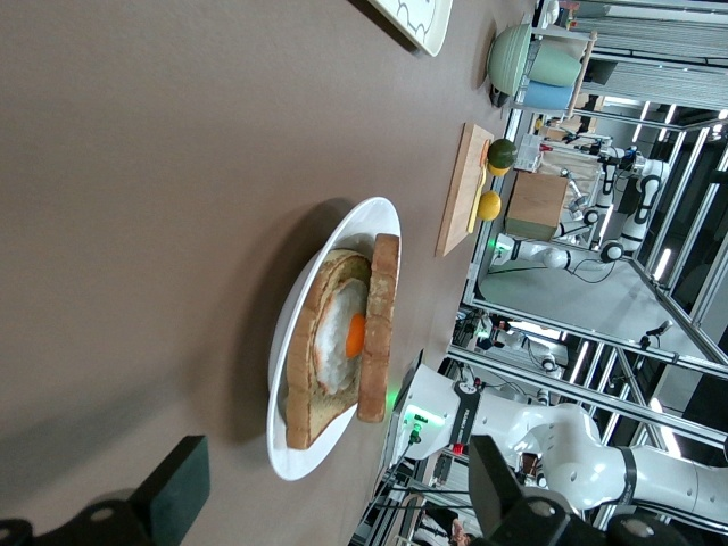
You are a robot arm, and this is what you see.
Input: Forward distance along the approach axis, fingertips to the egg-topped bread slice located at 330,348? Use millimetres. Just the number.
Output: 145
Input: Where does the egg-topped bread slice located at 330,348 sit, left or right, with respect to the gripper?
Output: left
